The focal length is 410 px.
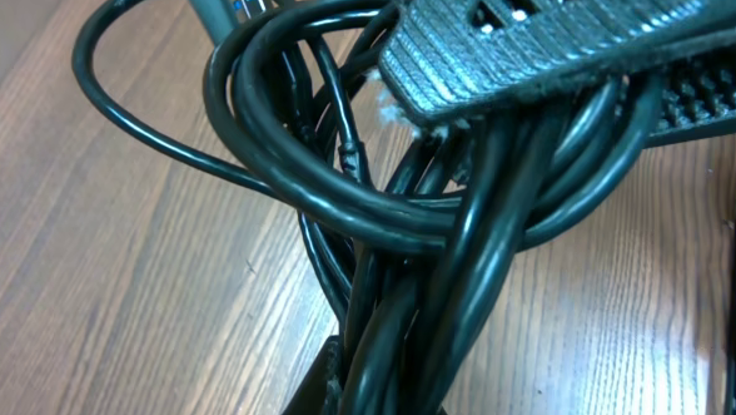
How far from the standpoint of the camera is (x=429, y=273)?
0.07 m

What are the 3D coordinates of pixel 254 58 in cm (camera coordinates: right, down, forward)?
(-2.3, -3.0, 8.2)

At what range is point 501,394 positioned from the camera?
28.9 centimetres

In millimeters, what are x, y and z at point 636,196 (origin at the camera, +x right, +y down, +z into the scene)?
(220, -9, 326)

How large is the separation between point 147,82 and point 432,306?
18.67 inches

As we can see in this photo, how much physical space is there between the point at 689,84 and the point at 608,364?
0.27 m

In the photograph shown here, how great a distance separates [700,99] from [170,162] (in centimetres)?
41.1

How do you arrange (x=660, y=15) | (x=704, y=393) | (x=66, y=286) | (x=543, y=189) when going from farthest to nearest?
1. (x=66, y=286)
2. (x=704, y=393)
3. (x=543, y=189)
4. (x=660, y=15)

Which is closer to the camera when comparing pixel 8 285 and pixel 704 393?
pixel 704 393

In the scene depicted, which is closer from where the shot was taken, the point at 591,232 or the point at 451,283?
the point at 451,283

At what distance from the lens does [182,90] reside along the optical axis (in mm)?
429

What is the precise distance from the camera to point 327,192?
6.5 centimetres

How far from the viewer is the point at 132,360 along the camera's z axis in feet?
1.10

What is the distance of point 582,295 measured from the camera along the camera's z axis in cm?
30.5

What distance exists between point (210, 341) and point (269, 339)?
5.0 cm

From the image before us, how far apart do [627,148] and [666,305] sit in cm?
30.1

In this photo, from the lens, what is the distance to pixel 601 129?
6.6cm

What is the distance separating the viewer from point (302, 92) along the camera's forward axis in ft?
0.34

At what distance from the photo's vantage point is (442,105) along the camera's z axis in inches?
2.33

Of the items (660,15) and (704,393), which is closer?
(660,15)

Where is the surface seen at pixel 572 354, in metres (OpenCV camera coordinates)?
(0.150, 0.108, 0.292)

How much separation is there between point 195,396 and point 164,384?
0.03m

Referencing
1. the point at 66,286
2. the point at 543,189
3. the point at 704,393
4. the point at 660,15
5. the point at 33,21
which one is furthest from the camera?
the point at 33,21
